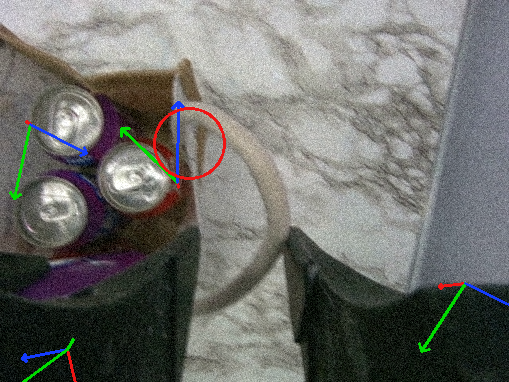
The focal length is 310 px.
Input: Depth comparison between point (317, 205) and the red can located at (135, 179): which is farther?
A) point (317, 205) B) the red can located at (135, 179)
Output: A
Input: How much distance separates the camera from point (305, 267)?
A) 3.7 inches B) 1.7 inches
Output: A
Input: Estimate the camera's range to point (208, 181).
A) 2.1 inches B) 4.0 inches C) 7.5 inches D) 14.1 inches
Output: D
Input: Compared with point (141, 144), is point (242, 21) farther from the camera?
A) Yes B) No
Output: A
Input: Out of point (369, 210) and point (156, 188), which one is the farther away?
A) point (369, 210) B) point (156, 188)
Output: A
